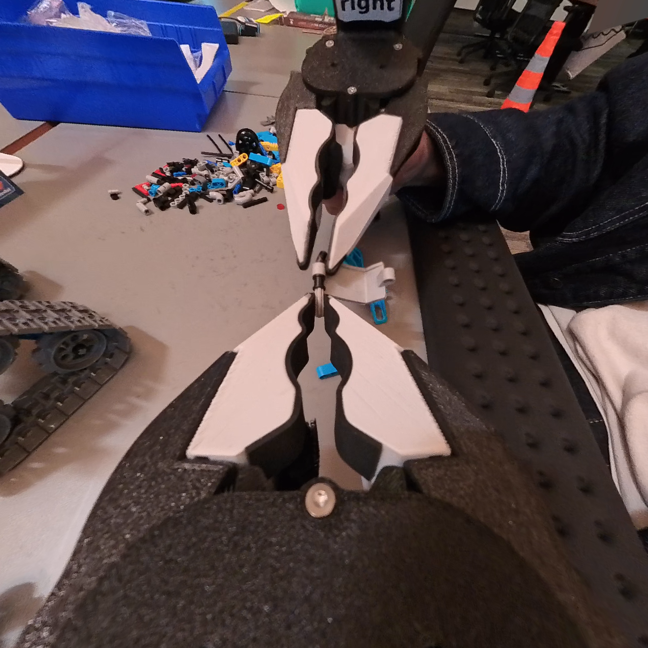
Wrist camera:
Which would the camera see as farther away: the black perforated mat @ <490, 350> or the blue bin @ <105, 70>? The blue bin
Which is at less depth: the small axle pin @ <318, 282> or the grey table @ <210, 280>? The small axle pin
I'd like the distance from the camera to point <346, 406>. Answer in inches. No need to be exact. About 3 inches
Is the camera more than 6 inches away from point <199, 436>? No
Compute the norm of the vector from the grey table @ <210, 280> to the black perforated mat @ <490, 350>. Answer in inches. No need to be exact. About 10 inches
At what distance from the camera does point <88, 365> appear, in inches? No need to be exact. About 7 inches
